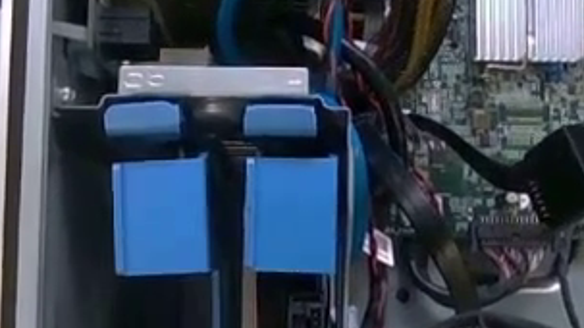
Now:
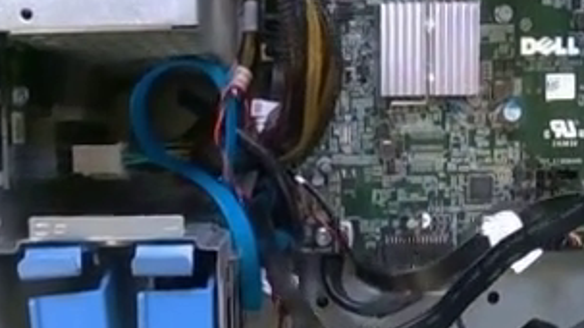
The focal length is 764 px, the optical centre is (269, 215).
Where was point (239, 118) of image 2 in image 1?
[344, 27]
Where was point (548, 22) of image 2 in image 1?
out of view
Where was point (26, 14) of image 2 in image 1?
out of view
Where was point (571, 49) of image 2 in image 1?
out of view
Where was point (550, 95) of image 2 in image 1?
out of view
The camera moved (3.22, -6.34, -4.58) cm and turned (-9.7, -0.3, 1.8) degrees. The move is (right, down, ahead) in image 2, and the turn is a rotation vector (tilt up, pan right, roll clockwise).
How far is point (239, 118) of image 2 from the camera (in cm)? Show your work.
Same point in image 1: (344, 27)
Lens distortion: small
Corrected for the turn = (344, 27) rotated by (9.7, 0.3, -1.8) degrees = (344, -120)
Shift in y = -120 - 118 = -238 px
Pixels from centre = -120 - 215 = -335 px
Depth = (focal length * move down - pixels from centre * move ahead) / shift = (764 * (-6.34) - (-335) * (-4.58)) / (-238) = (-4843.76 - 1534.3) / (-238) = -6378.06 / (-238) = 26.8 cm
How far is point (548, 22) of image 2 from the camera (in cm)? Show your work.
Same point in image 1: out of view, so can't triangulate
Estimated depth: about 33.6 cm
